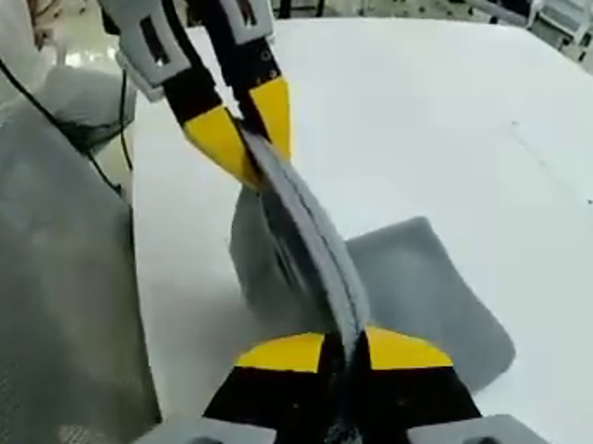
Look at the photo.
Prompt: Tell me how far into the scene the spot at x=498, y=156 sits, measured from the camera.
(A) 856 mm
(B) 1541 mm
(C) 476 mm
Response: C

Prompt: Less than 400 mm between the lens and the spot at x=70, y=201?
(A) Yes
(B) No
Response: A

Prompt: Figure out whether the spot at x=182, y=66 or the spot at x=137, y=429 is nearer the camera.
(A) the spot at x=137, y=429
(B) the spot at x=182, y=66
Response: B

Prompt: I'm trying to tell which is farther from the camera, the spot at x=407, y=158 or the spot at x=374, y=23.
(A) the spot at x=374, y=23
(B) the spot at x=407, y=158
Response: A

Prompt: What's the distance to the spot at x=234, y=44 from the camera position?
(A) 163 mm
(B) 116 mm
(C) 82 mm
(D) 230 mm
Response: A

